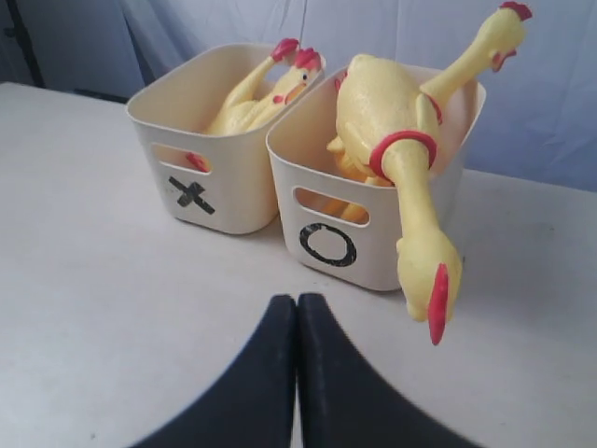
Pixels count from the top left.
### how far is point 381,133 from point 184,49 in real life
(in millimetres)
~731 millimetres

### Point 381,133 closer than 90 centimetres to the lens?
yep

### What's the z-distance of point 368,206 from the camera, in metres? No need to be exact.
~0.40 metres

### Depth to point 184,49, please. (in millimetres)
~981 millimetres

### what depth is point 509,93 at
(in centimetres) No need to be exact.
~68 centimetres

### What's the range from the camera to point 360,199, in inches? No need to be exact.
~16 inches

